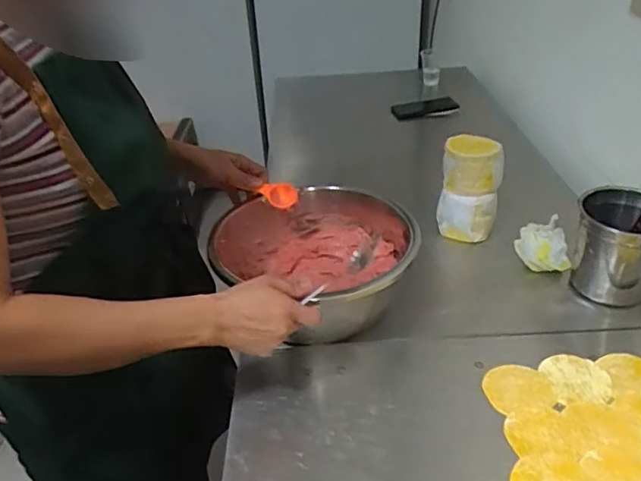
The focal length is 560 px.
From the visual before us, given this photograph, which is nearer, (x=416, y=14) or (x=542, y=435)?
(x=542, y=435)

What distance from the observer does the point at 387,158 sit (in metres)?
1.633

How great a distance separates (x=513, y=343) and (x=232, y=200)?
473 millimetres

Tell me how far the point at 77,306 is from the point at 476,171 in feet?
2.067

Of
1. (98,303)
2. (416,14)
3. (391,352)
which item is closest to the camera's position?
(98,303)

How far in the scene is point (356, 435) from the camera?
0.653 m

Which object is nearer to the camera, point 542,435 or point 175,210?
point 542,435

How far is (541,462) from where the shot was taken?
61.1 centimetres

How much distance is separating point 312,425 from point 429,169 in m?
1.130

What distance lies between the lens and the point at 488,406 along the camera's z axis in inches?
26.67

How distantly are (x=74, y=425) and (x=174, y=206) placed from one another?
0.283 meters

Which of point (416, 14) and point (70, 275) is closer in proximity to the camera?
point (70, 275)

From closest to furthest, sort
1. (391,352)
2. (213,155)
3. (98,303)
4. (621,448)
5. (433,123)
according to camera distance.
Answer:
(98,303), (621,448), (391,352), (213,155), (433,123)

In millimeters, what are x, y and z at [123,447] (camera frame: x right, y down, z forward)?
(-240, 252, 685)

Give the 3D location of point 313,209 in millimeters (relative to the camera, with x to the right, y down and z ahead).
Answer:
(-11, -50, 917)

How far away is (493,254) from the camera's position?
939 mm

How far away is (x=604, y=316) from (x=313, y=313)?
44.8 cm

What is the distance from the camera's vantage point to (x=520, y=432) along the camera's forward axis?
64.5 cm

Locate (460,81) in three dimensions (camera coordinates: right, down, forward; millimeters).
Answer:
(372, -422, 1496)

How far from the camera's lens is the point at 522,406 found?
0.673 meters

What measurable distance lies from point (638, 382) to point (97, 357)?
0.624 metres

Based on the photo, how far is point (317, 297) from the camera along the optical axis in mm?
670

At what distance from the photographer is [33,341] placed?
0.518 meters
